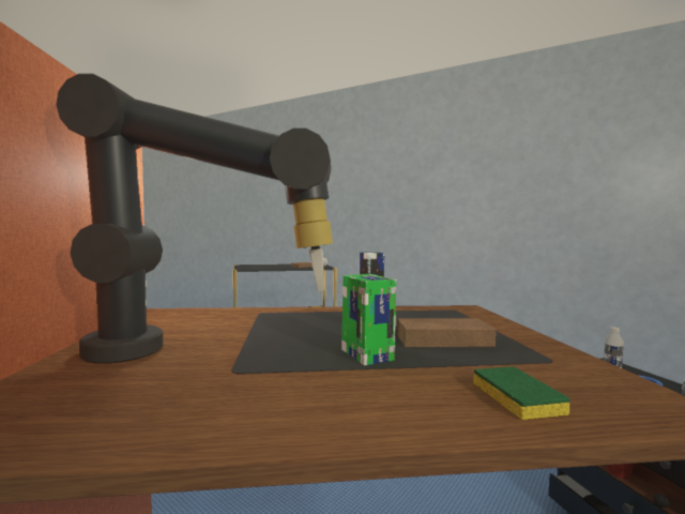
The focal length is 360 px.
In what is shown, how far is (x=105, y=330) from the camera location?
2.140ft

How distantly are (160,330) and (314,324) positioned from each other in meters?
0.347

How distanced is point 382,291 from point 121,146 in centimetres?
53.8

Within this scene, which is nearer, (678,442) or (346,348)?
(678,442)

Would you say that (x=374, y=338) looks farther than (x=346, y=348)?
No

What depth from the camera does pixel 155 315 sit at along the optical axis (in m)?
0.983

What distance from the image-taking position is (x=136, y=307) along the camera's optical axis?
2.207ft

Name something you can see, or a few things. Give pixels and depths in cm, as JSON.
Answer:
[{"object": "sponge", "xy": [521, 393], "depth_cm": 48.3}, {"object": "box", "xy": [368, 318], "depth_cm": 62.9}]

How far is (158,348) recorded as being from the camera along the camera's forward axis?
695 mm

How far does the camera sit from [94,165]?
2.069 ft

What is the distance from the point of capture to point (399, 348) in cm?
72.8

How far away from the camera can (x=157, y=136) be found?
634 mm

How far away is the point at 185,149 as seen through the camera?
0.645m

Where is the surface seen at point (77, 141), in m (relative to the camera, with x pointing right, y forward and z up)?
(-0.554, 0.746, 0.241)

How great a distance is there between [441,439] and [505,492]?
1568 millimetres

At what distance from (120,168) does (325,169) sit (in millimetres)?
372

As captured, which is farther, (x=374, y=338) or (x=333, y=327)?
(x=333, y=327)

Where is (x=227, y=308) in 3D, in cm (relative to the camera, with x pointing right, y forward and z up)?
(-34.6, 107.3, -15.6)
